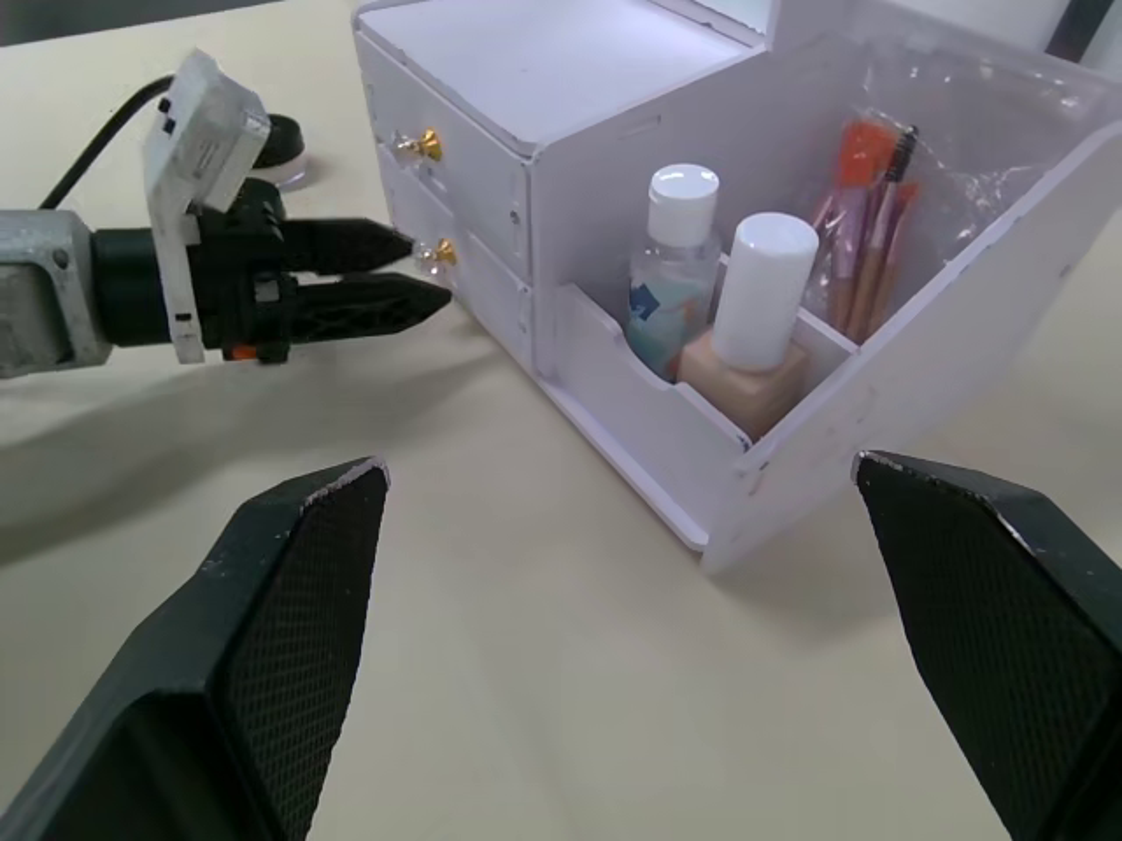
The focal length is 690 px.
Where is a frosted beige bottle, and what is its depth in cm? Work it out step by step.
Position in the image: (745, 367)
Opposite edges: (724, 414), (807, 225)
Size in pixels = √((807 − 724)² + (414 − 225)²) = 206 px
Actual size ≈ 6.8 cm
Depth = focal length × actual size / size in pixels = 690 × 6.8 / 206 = 22.8 cm
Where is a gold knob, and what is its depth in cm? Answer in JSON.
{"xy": [426, 148], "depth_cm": 29.4}
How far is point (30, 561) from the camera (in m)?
0.264
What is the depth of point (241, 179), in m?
0.246
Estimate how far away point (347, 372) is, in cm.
33.4
